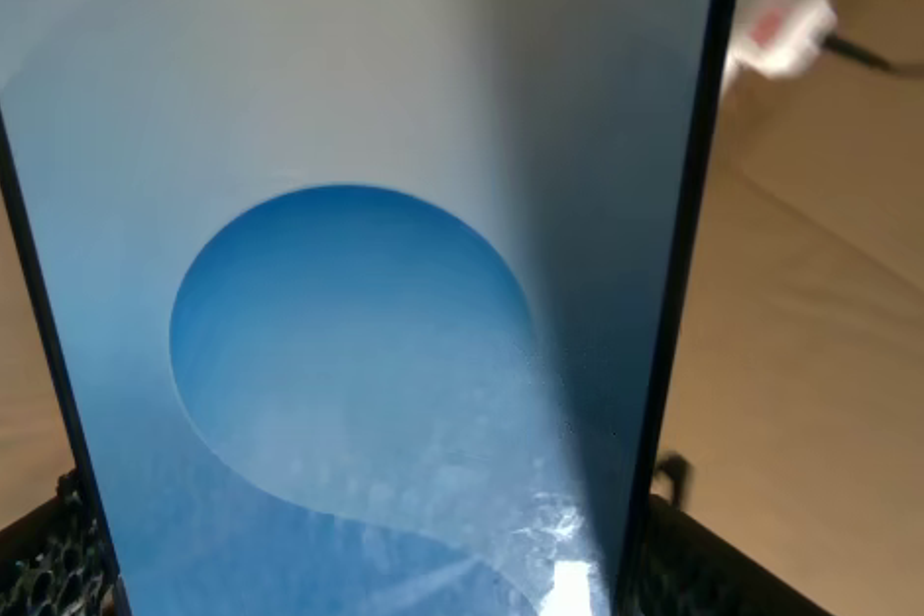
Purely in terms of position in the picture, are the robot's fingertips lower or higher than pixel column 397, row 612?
The robot's fingertips are higher in the picture.
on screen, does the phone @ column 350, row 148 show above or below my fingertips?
In the image, the phone @ column 350, row 148 is above the fingertips.
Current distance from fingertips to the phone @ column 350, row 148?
Looks like 5.7 cm.
